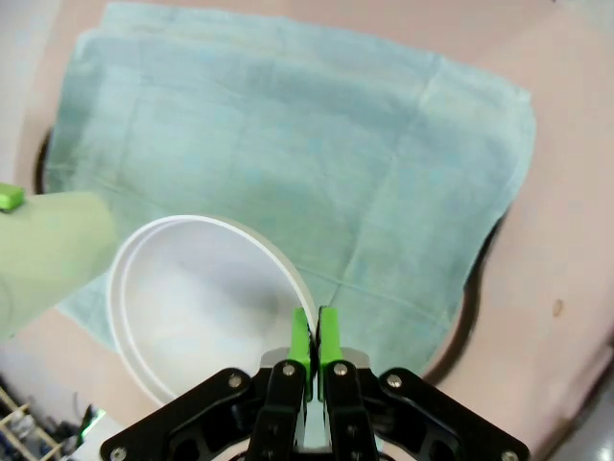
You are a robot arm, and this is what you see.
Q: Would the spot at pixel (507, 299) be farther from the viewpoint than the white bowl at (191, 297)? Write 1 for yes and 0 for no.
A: 1
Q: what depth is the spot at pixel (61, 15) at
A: Approximately 11.0 inches.
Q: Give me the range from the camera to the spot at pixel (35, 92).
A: Approximately 11.9 inches.
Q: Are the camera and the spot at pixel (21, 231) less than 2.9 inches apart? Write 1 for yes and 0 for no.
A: 0
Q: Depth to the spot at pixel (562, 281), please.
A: Approximately 9.0 inches.
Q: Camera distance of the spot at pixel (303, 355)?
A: Approximately 4.5 inches.
